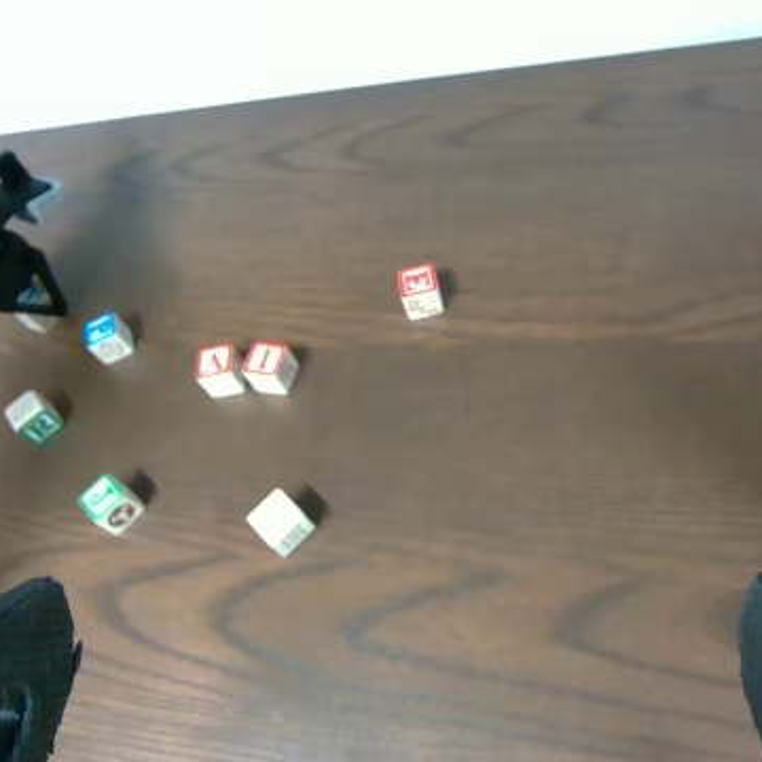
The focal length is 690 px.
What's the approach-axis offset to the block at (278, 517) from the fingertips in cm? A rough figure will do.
32
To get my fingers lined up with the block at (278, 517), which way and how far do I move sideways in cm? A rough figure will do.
8 left
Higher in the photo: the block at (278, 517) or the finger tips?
the block at (278, 517)
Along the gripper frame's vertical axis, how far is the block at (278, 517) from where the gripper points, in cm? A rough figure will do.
21 down
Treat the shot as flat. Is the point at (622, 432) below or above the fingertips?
above
